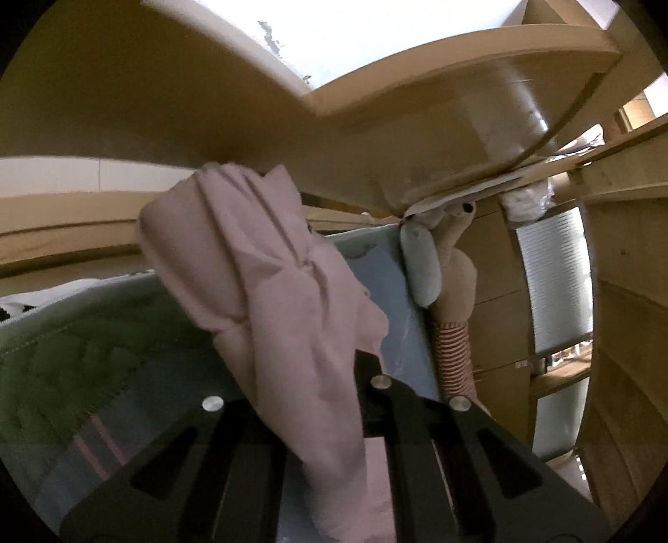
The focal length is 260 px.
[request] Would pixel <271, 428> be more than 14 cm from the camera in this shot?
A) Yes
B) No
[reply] B)
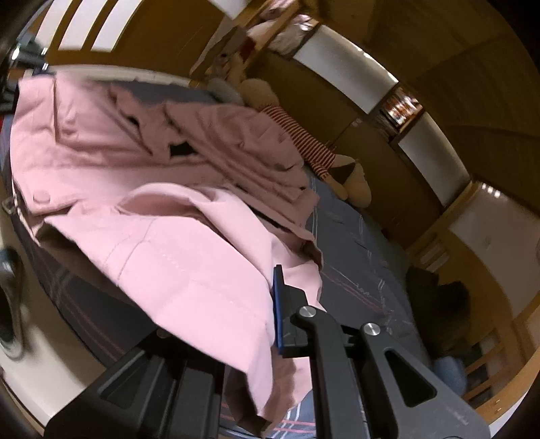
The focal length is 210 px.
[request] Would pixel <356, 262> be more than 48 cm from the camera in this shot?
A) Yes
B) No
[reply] A)
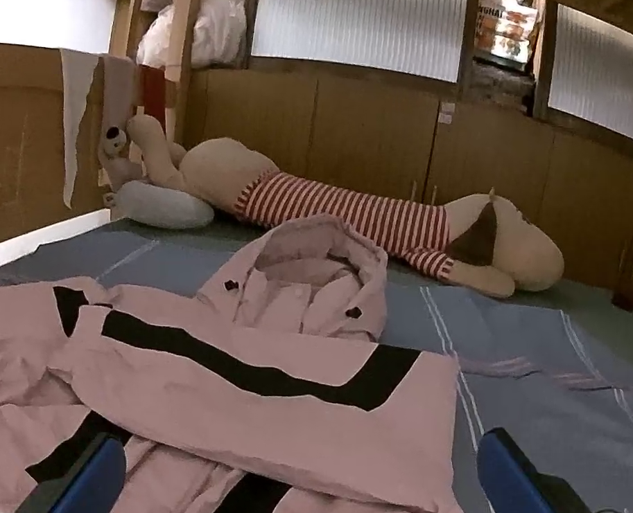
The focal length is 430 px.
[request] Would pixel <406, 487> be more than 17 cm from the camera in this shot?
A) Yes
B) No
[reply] A)
